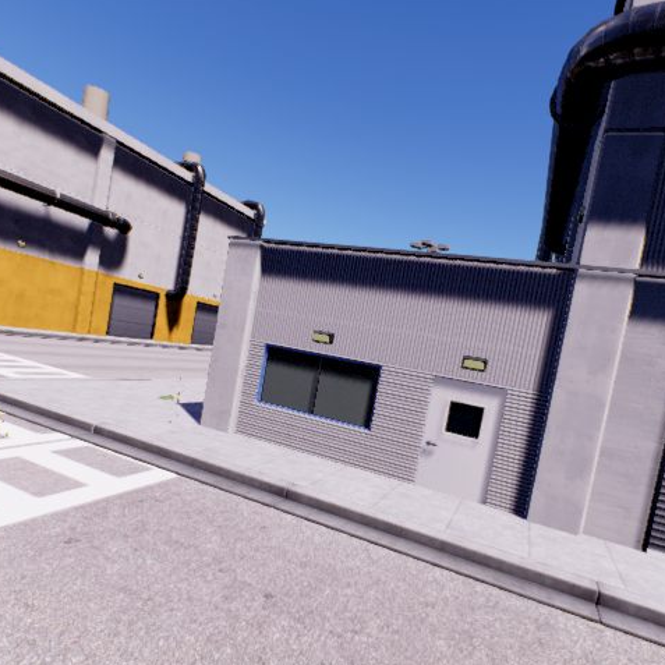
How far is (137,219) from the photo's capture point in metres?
38.7

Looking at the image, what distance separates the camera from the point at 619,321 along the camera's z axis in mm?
8045

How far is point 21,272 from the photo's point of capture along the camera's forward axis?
30.8 m

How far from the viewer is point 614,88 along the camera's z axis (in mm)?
8523

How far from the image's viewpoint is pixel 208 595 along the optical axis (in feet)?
15.5

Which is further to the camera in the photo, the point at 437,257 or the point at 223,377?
the point at 223,377

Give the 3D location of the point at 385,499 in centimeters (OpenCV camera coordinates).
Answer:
(100, 316, 813)

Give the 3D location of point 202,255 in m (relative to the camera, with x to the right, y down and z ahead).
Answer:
(-13.13, -7.60, 46.41)

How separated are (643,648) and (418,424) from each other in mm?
5177

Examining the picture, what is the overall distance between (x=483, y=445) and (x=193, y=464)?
590 cm

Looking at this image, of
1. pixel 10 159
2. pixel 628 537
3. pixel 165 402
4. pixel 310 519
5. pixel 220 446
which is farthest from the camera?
pixel 10 159

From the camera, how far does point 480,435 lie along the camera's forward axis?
9.01m

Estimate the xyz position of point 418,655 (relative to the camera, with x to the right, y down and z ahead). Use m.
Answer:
(0.89, 3.31, 4.28)

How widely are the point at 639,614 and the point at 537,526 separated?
248 cm

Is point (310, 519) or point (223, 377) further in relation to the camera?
point (223, 377)

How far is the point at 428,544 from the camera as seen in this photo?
6.78m

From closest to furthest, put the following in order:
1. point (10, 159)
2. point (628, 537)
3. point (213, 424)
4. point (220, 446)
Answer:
point (628, 537) → point (220, 446) → point (213, 424) → point (10, 159)

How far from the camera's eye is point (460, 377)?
926 cm

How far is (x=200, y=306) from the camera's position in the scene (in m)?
47.4

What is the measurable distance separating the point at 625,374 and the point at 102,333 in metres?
37.6

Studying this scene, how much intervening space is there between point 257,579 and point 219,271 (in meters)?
46.2

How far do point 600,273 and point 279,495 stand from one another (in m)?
7.15
